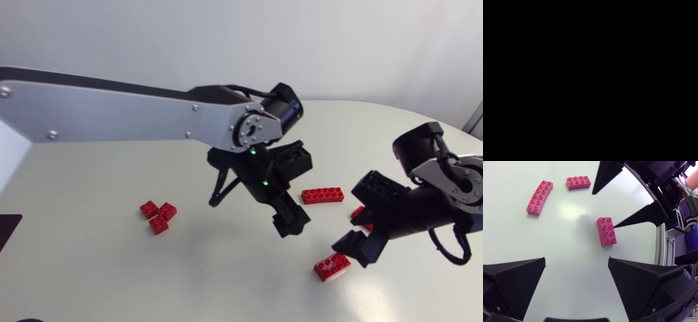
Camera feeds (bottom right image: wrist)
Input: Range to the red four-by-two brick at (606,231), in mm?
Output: 217mm
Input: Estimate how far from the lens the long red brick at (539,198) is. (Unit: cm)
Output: 19.3cm
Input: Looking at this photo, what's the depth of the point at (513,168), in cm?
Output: 21.1cm
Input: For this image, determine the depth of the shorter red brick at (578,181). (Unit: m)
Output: 0.231m
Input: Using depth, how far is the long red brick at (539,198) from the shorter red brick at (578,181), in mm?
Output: 109mm
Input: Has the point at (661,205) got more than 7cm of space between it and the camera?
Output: yes
